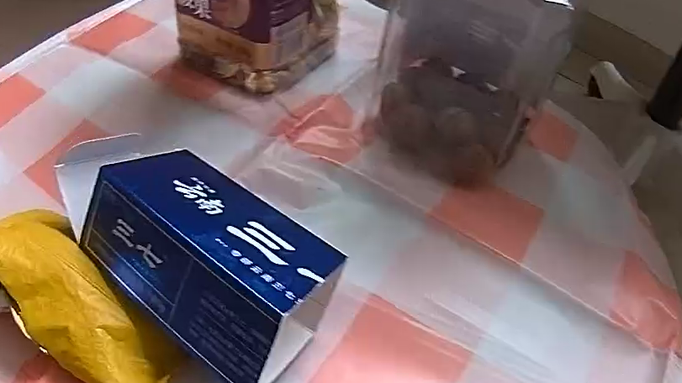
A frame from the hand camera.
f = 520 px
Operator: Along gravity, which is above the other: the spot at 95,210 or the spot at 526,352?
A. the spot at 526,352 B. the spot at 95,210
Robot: B
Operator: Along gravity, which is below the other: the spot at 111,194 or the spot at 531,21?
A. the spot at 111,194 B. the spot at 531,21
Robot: A
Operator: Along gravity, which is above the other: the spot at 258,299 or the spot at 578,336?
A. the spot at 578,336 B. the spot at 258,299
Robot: B
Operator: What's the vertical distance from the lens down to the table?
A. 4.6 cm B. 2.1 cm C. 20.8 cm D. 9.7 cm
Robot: C
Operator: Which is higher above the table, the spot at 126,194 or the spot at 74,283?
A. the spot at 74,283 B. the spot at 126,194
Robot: B
